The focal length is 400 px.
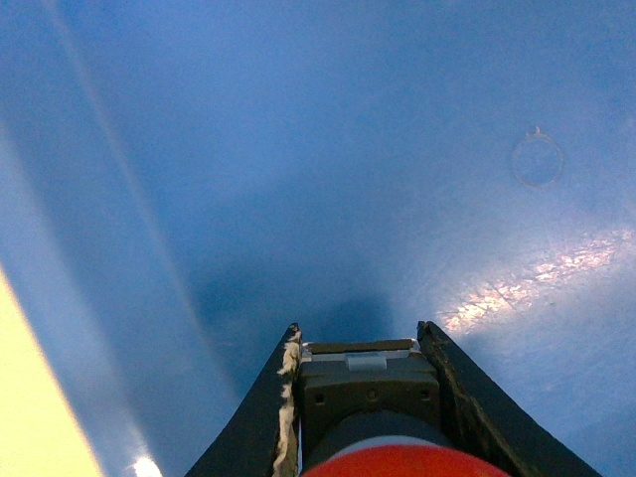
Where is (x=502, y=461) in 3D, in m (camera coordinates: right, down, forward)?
(0.028, 0.034, 0.063)

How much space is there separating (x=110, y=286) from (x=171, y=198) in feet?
0.100

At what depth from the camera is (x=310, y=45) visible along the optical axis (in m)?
0.119

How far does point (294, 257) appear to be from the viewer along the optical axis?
0.390 ft

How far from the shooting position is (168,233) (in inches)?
4.65

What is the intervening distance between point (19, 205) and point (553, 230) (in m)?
0.152

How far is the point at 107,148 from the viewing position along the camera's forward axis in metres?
0.118

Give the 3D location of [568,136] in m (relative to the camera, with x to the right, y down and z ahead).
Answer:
(0.073, -0.034, 0.121)

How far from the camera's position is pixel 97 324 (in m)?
0.112

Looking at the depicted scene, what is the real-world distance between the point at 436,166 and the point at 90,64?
0.350 ft

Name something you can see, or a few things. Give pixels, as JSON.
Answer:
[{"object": "red button", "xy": [405, 463]}]

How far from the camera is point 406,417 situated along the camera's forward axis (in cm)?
7.6

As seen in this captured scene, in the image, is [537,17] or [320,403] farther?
[537,17]

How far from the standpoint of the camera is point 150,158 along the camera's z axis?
11.8 cm

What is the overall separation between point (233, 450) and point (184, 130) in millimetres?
92

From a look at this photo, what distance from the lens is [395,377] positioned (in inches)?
3.14

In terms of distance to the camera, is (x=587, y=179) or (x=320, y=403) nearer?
(x=320, y=403)
